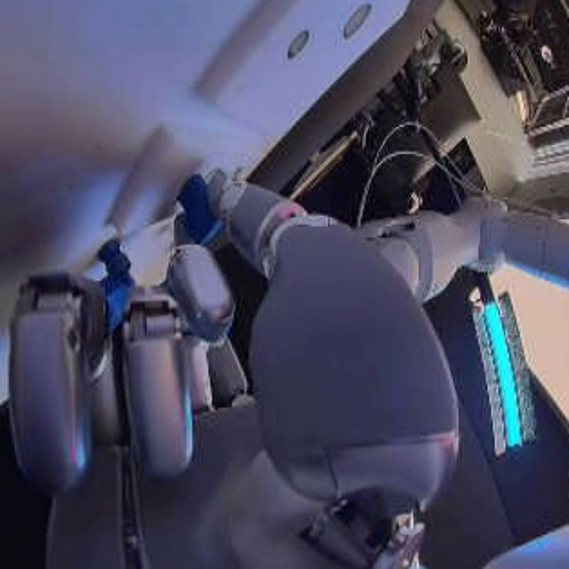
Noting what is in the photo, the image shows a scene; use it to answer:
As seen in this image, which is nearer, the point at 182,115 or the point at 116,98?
the point at 116,98

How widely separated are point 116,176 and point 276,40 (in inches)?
3.01

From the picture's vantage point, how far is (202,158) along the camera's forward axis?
116 millimetres

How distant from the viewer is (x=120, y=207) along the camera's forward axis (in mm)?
91

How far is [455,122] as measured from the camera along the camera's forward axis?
1.09 metres

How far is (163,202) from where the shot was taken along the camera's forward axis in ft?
0.38

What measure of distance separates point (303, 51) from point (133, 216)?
0.11m

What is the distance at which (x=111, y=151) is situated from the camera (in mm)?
63

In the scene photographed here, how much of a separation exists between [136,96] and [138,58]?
0.01 metres

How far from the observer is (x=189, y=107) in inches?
3.14

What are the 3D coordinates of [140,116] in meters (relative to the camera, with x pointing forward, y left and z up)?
(0.063, 0.046, 0.044)

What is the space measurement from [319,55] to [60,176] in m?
0.14

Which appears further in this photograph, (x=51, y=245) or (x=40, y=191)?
(x=51, y=245)

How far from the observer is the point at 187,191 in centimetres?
11.9

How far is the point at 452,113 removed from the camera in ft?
3.57

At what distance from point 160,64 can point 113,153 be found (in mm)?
30

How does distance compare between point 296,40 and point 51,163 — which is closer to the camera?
point 51,163

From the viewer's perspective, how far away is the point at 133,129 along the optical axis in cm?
6.5

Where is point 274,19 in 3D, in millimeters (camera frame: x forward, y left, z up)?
(67, 1, 76)

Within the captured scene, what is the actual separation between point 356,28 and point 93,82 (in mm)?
145

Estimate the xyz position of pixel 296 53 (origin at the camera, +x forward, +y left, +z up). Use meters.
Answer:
(0.096, -0.008, 0.088)
